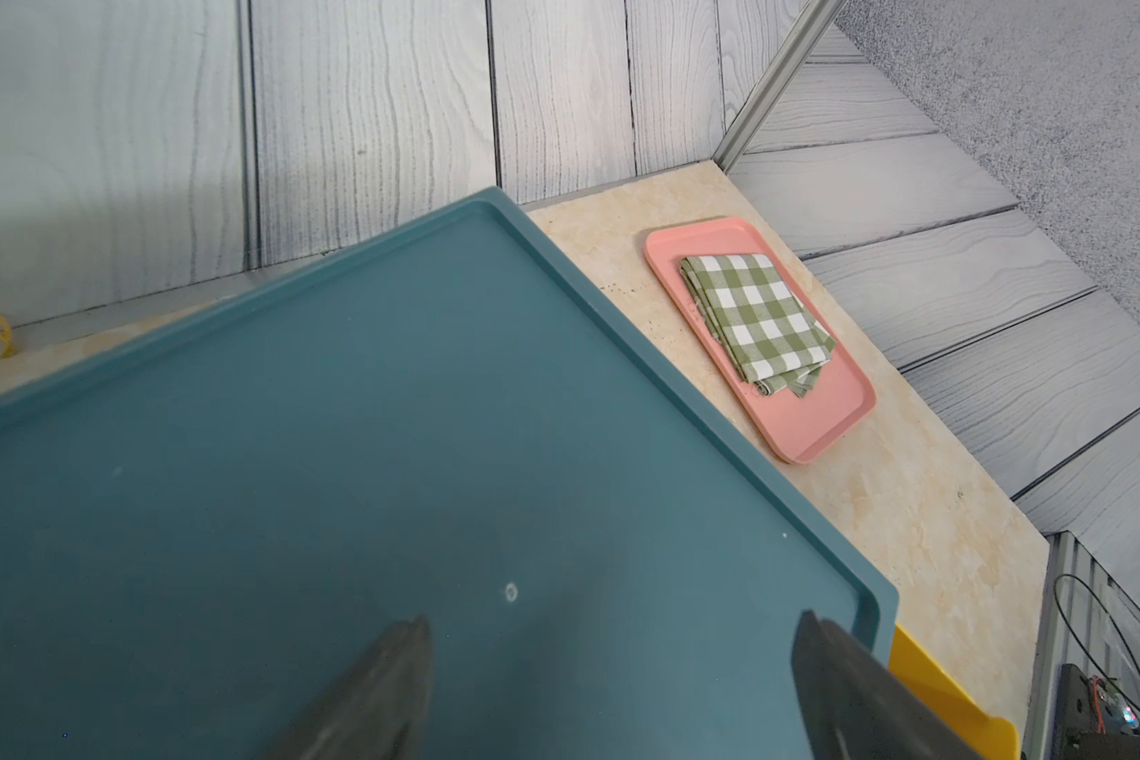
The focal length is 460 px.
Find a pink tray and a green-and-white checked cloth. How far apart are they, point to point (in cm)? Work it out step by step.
Pink tray: pixel (801, 424), depth ≈ 51.4 cm
Green-and-white checked cloth: pixel (778, 343), depth ≈ 54.4 cm
Difference in the image plane ≈ 8.6 cm
Depth difference = 54.4 - 51.4 = 3.0 cm
Distance = √(difference in the image plane² + depth difference²) = √(8.6² + 3.0²) = 9.1 cm
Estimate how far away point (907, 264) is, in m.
0.656
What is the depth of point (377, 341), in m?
0.135
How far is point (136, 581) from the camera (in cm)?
8.7
